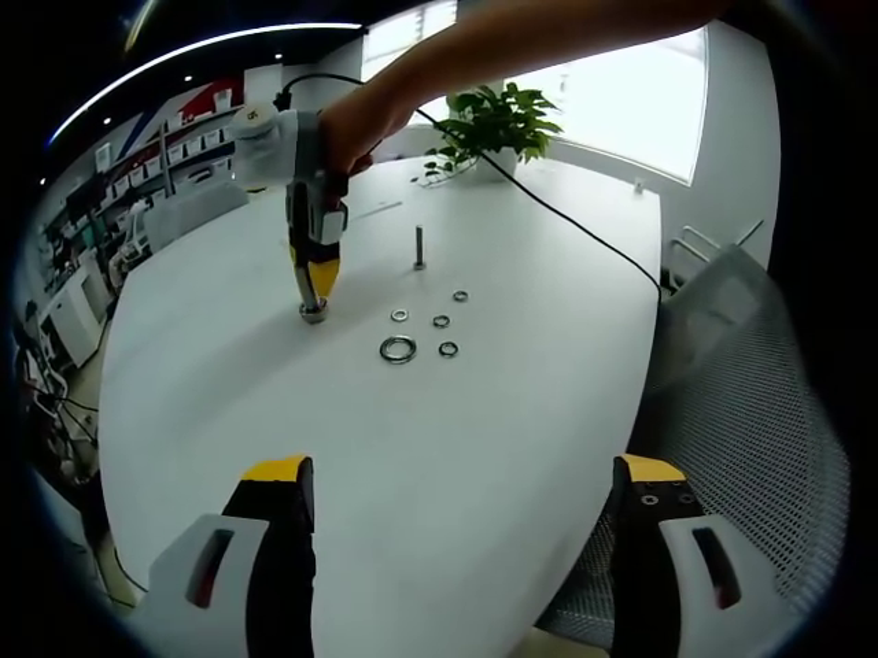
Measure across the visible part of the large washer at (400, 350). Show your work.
Real size ~ 3.5 cm
Endpoints: (379, 350), (416, 350)
Size in pixels = 416 - 379 = 37 px
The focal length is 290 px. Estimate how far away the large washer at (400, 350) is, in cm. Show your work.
Distance = focal length * real size / size in pixels = 290 * 3.5 / 37 = 27.4 cm
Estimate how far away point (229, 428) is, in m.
0.184
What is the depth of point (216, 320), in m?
0.289
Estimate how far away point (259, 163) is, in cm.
15.3
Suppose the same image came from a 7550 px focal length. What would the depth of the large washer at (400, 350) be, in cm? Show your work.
Distance = focal length * real size / size in pixels = 7550 * 3.5 / 37 = 714.2 cm
